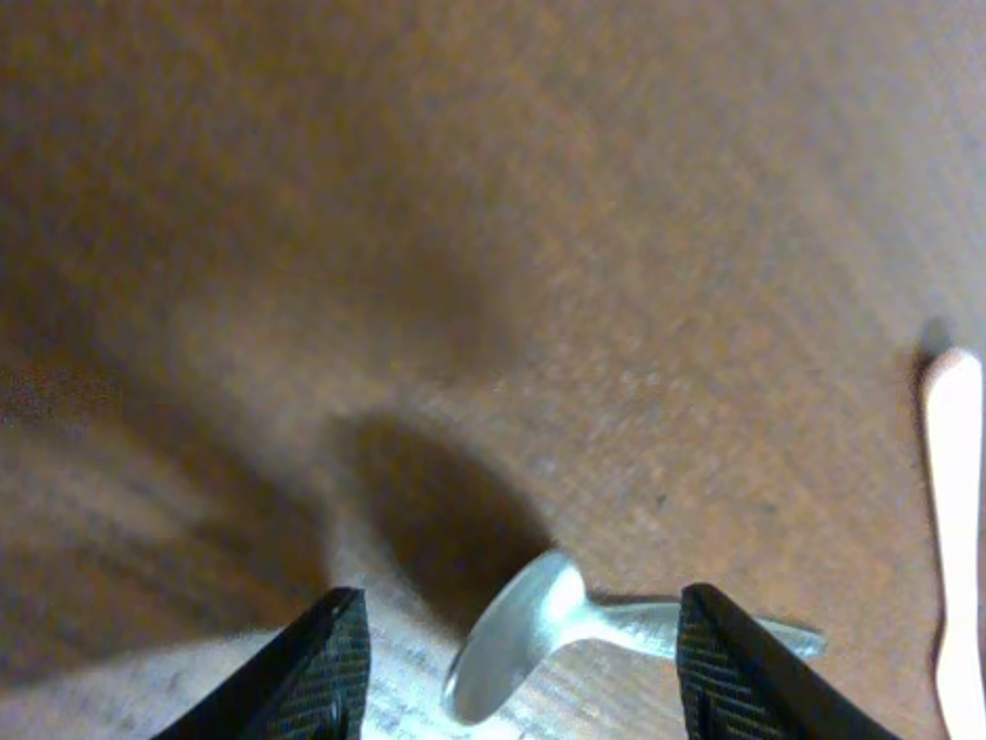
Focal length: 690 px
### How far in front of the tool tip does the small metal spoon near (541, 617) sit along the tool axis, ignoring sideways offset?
Still 20 mm.

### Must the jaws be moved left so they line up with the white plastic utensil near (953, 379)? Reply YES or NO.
NO

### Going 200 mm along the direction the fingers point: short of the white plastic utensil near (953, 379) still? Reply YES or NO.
NO

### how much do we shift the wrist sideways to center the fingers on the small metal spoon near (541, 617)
For the small metal spoon near (541, 617): 3 mm to the right.

